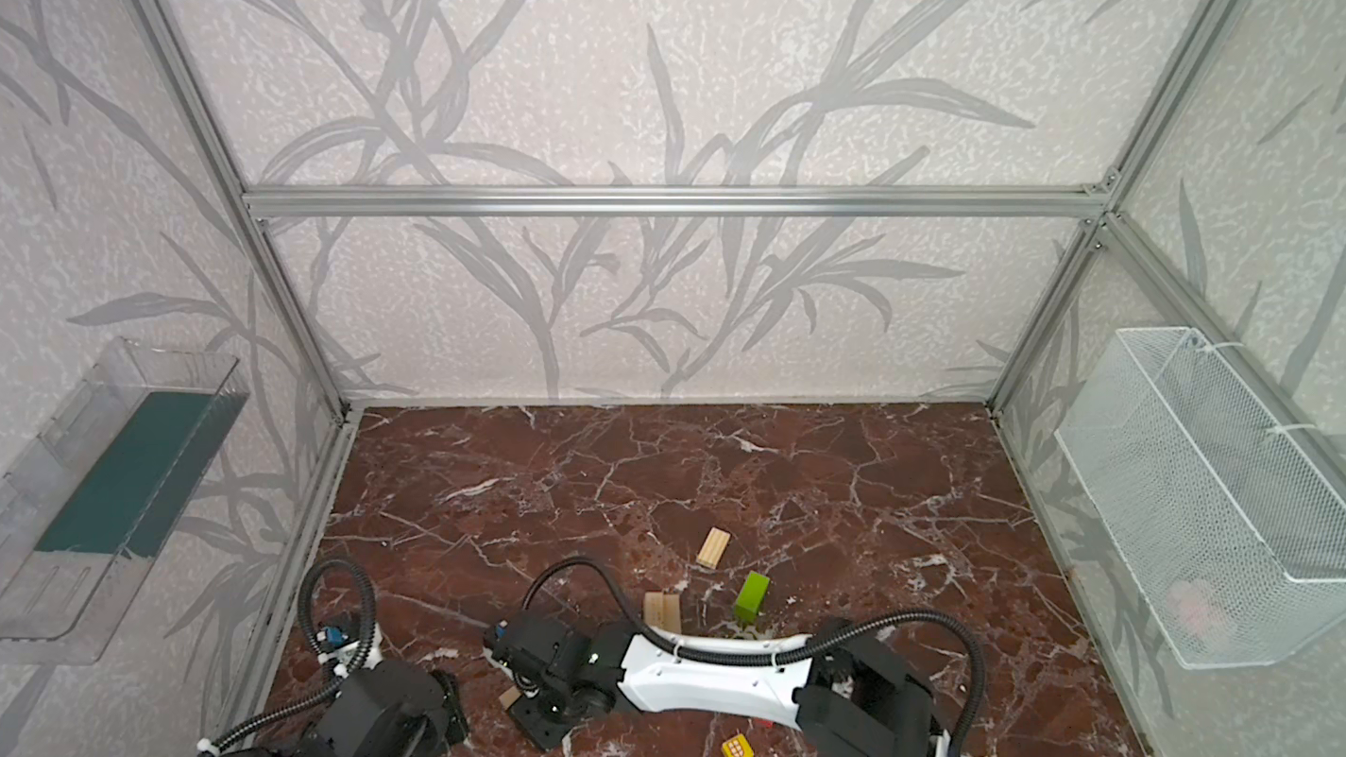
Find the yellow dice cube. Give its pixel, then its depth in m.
(736, 749), 0.841 m
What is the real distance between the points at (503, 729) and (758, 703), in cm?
44.1
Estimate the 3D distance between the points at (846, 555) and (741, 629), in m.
0.211
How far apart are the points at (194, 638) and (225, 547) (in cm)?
13.0
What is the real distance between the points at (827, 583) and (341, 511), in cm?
75.3
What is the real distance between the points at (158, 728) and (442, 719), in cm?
55.1
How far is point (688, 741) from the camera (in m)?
0.871
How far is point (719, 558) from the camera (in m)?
1.031
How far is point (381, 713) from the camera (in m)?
0.473
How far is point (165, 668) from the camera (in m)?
0.841
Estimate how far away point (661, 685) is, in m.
0.604
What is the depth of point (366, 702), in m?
0.475
